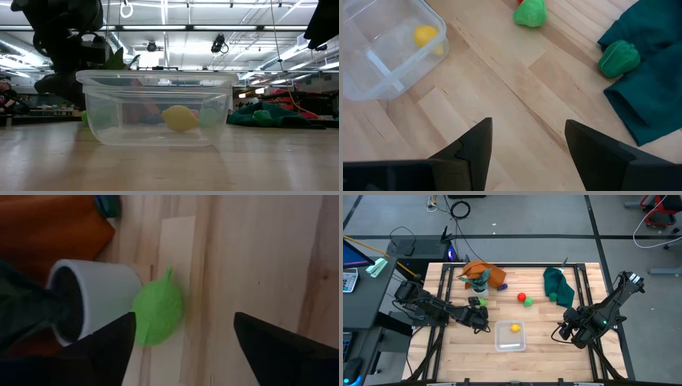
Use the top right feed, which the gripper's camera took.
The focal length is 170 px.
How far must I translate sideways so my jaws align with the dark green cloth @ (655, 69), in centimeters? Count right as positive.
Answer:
+20
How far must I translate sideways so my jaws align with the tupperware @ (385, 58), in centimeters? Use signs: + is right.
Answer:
-25
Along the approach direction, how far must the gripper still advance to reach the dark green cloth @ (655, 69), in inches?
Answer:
6
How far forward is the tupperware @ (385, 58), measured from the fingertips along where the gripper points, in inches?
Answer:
9
